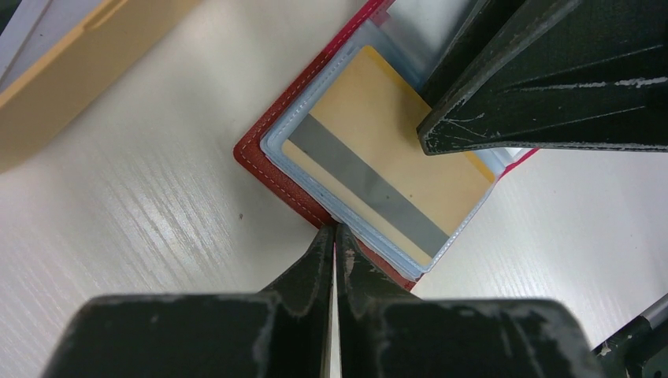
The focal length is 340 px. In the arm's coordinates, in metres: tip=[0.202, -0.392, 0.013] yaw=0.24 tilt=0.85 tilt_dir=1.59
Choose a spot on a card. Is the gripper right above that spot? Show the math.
Card: at (413, 192)
Going straight down, the gripper lands at: (332, 231)
Error right in the image: about 0.032 m
Error up in the image: about 0.017 m
Image right, in the arm's axes = (cos(yaw), sin(yaw)) = (cos(0.24), sin(0.24)) = (0.971, 0.238)
Image up, in the arm's axes = (-sin(yaw), cos(yaw)) = (-0.238, 0.971)
Move = error right * image right + error up * image up = 0.032 * (0.971, 0.238) + 0.017 * (-0.238, 0.971) = (0.027, 0.024) m
Goal = tip + move = (0.202, -0.392) + (0.027, 0.024) = (0.229, -0.368) m
Distance to move = sqrt(0.027^2 + 0.024^2) = 0.036 m
Lined up (within 0.02 m)? 0.036 >= 0.02, so no
